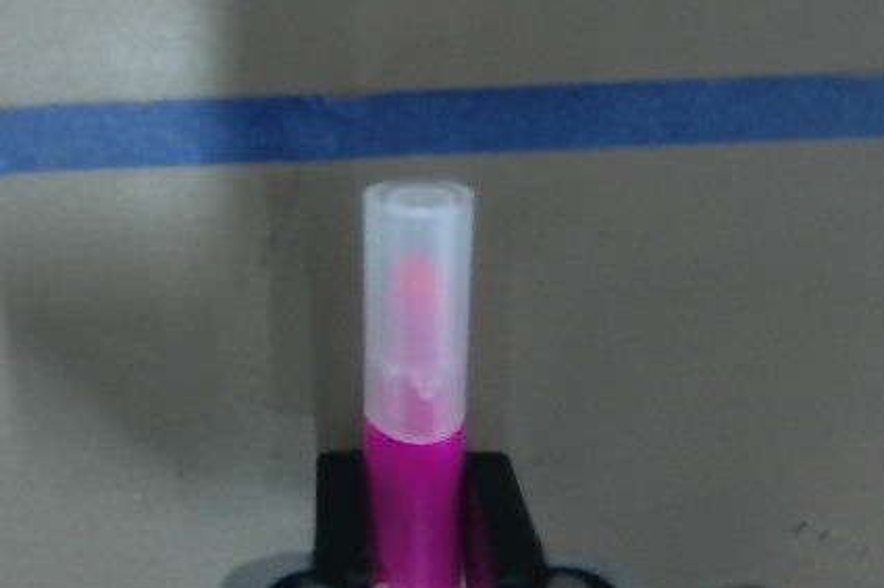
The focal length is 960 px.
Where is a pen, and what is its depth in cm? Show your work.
Pixel: (414, 383)
Edges: (365, 421), (464, 421)
Size in pixels = 464 − 365 = 99 px
True size ≈ 1.5 cm
Depth = focal length × true size ÷ size in pixels = 960 × 1.5 ÷ 99 = 14.5 cm
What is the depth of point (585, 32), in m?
0.138
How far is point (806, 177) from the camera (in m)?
0.146
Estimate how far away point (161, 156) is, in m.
0.141
